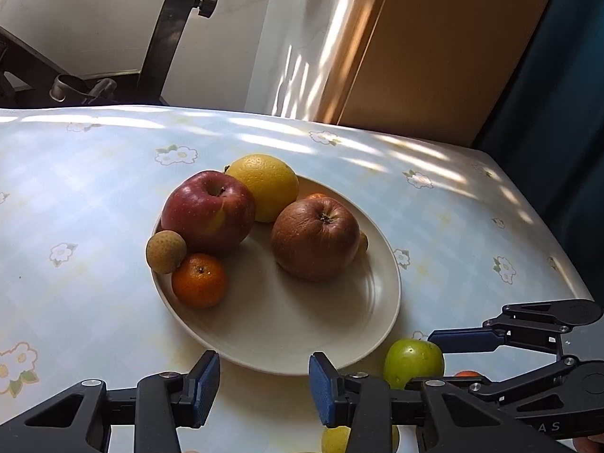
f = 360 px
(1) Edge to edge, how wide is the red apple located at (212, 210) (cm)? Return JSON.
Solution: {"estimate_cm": 5.8}
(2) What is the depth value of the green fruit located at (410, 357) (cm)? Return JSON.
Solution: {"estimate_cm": 22.1}
